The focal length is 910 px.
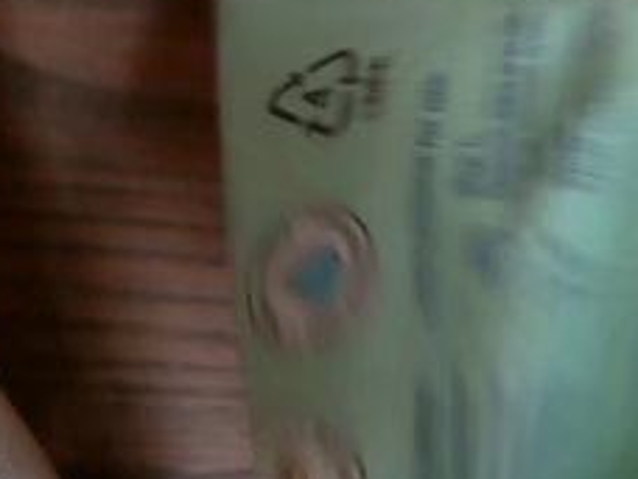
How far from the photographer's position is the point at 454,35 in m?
0.148

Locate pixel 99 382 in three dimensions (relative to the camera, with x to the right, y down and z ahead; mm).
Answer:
(-35, 24, 158)

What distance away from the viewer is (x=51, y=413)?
0.159 meters

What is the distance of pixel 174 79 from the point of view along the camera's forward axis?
0.492 ft

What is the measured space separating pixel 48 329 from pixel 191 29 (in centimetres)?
5.3

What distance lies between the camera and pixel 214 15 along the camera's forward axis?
148mm

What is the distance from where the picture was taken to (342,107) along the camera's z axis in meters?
0.146

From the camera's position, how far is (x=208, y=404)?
16.0 cm

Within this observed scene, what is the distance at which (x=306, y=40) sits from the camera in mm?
147

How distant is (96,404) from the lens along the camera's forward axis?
159 millimetres

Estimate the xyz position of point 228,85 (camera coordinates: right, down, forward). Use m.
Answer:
(-0.013, -0.024, 0.150)

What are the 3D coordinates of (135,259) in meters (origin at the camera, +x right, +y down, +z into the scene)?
(-0.028, 0.003, 0.155)

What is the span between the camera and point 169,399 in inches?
6.28

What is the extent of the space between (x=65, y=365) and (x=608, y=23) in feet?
0.350
